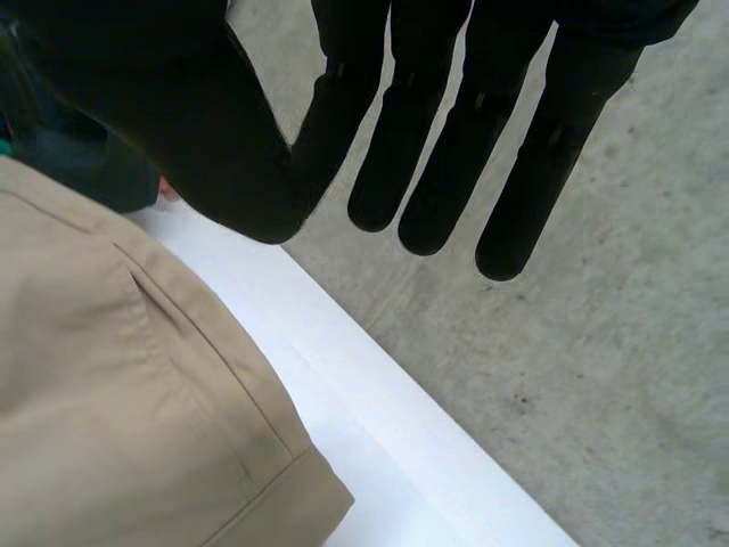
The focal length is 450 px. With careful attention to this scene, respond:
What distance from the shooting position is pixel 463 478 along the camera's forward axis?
44.6cm

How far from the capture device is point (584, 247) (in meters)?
0.494

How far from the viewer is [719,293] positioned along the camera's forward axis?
0.432 metres

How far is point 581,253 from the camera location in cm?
49.5

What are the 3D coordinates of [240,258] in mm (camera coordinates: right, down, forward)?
(-153, -15, 576)

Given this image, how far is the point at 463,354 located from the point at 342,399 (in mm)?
189

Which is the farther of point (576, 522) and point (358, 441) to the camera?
point (576, 522)

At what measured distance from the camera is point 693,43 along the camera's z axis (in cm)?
45.6

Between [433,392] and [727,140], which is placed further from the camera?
[433,392]

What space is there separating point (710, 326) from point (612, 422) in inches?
5.30

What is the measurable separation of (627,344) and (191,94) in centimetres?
51.3

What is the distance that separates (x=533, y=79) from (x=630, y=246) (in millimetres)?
227

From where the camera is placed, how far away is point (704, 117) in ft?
1.467

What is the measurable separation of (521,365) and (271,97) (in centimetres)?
56.6

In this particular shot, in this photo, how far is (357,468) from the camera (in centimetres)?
35.7

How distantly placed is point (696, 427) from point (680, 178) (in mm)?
249

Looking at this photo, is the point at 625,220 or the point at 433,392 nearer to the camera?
the point at 625,220

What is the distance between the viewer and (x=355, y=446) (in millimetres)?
381

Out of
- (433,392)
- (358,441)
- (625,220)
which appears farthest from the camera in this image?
(433,392)

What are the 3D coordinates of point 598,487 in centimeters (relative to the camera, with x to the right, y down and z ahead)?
(25.3, 23.1, 47.2)

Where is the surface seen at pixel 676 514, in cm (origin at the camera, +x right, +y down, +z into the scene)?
(31.0, 24.1, 43.7)

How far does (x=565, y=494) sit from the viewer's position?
1.598 ft

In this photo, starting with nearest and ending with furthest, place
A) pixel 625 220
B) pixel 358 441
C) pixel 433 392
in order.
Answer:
1. pixel 358 441
2. pixel 625 220
3. pixel 433 392
